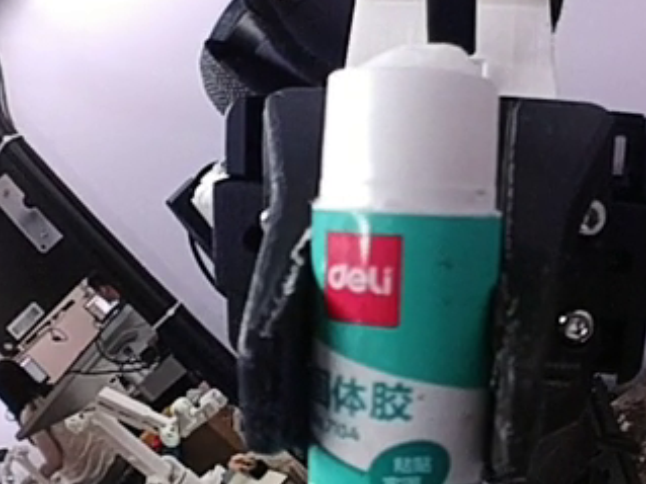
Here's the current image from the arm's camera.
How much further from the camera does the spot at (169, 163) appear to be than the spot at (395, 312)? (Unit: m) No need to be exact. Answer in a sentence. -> The gap is 0.61 meters.
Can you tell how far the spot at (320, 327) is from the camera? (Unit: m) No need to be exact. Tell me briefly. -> Estimated at 0.08 meters.
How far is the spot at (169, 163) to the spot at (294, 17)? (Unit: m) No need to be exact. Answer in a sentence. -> I'd say 0.48 meters.
